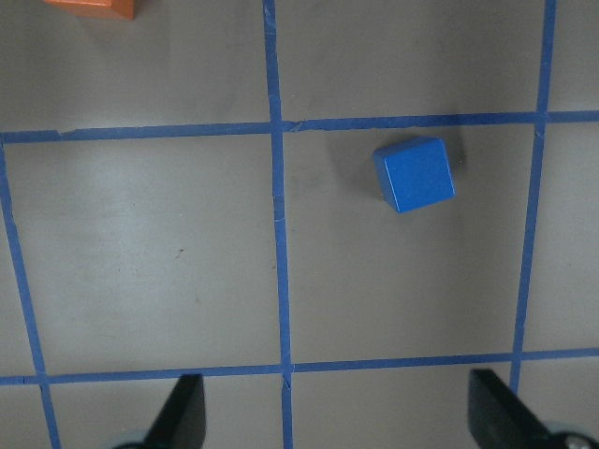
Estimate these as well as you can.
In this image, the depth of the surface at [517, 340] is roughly 17.5 in.
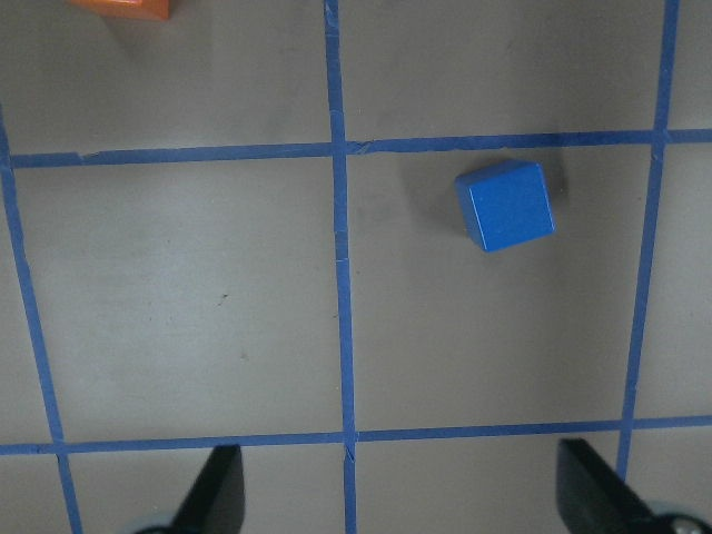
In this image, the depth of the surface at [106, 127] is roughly 14.7 in.
